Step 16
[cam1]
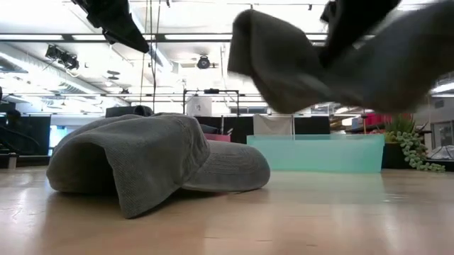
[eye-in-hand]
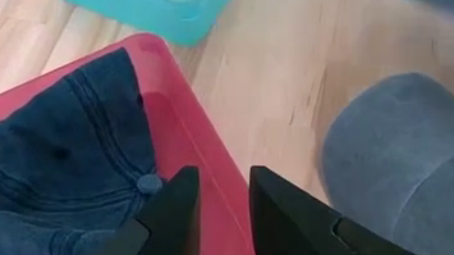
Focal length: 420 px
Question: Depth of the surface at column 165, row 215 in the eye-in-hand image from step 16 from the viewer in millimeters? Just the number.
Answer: 76

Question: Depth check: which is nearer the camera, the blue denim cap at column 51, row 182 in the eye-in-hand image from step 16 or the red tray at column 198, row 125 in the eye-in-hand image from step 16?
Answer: blue denim cap

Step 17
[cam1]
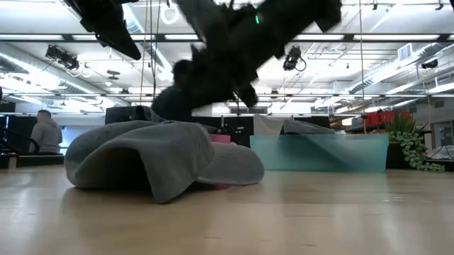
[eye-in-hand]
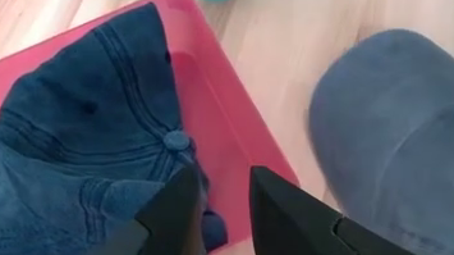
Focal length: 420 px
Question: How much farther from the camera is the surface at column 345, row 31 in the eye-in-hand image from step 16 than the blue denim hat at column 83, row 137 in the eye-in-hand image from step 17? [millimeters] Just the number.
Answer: 141

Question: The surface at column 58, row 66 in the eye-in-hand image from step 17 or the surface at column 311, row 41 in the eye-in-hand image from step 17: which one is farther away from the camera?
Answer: surface at column 311, row 41 in the eye-in-hand image from step 17

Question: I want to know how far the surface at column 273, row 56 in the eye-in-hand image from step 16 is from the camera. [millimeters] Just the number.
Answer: 383

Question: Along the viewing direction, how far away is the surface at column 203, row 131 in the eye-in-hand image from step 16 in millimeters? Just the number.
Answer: 299

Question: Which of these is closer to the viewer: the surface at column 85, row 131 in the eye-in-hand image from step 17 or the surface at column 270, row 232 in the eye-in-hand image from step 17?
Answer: surface at column 270, row 232 in the eye-in-hand image from step 17

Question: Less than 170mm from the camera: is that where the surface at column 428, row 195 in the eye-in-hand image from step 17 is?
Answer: Nope

